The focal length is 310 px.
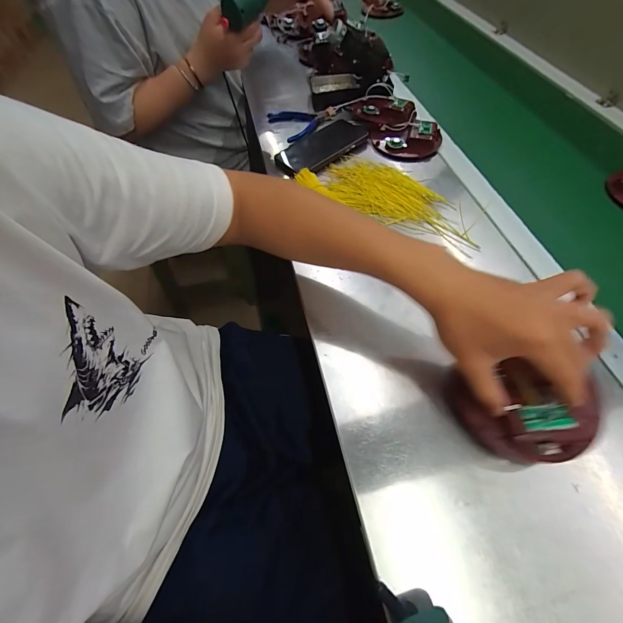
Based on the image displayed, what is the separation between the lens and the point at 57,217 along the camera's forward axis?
0.639 ft

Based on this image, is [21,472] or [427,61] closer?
[21,472]

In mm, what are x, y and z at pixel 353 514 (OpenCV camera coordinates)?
(60, 290, 450)

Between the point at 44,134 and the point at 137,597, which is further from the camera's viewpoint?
the point at 137,597

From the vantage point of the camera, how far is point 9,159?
16.7 centimetres

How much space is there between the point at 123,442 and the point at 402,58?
1360 millimetres

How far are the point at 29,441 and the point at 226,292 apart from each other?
100.2 cm

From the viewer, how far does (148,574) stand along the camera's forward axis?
0.341 metres

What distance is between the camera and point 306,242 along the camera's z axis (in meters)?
0.329

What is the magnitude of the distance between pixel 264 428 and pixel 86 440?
24.0 cm

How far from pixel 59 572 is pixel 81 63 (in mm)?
682

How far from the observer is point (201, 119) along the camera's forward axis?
704 mm

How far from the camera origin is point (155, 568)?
0.344m

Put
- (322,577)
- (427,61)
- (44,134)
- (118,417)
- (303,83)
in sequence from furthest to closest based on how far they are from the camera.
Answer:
(427,61) > (303,83) > (322,577) > (118,417) > (44,134)

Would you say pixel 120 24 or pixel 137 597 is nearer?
pixel 137 597

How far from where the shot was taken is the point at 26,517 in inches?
7.90

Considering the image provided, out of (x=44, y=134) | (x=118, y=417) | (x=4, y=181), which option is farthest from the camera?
(x=118, y=417)

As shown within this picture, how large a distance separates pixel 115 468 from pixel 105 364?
0.097 meters

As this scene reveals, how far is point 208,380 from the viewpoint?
0.433m

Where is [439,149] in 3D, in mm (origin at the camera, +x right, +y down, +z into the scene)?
(226, -286, 554)

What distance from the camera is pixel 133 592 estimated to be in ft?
1.110

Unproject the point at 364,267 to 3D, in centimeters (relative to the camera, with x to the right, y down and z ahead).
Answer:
(5.2, -4.3, 31.0)

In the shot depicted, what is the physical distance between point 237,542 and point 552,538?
0.371 m
